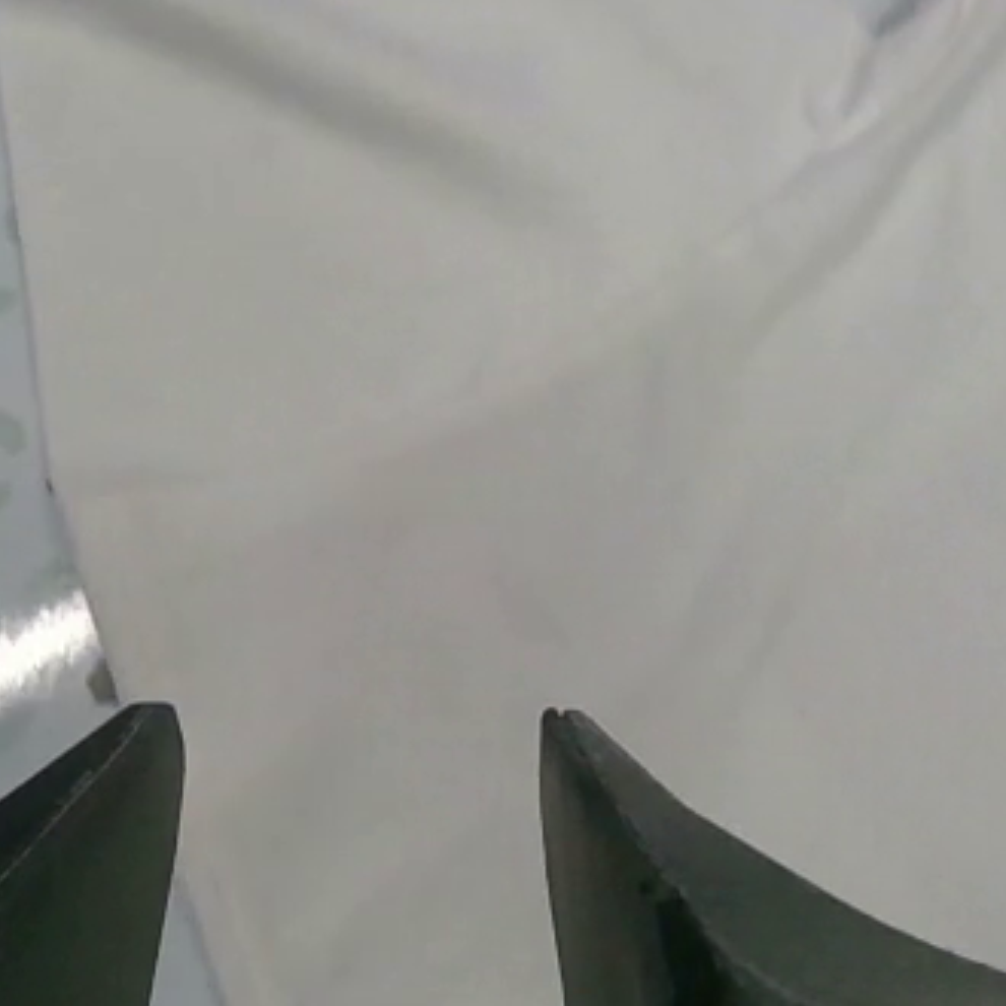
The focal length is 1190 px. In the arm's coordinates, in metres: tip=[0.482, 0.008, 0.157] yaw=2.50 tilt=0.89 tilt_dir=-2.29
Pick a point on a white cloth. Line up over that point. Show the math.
White cloth: at (547, 324)
Going straight down, the gripper lands at: (325, 659)
Error right in the image ≈ 0.056 m
Error up in the image ≈ 0.084 m
Image right, in the arm's axes = (cos(yaw), sin(yaw)) = (cos(2.50), sin(2.50)) = (-0.801, 0.598)
Image up, in the arm's axes = (-sin(yaw), cos(yaw)) = (-0.598, -0.801)
Move = error right × image right + error up × image up = 0.056 × (-0.801, 0.598) + 0.084 × (-0.598, -0.801) = (-0.095, -0.034) m
New position = tip + move = (0.482, 0.008) + (-0.095, -0.034) = (0.387, -0.026) m
Distance to move = √((-0.095)² + (-0.034)²) = 0.101 m
Lined up before moving (within 0.02 m)? 0.101 ≥ 0.02, so no
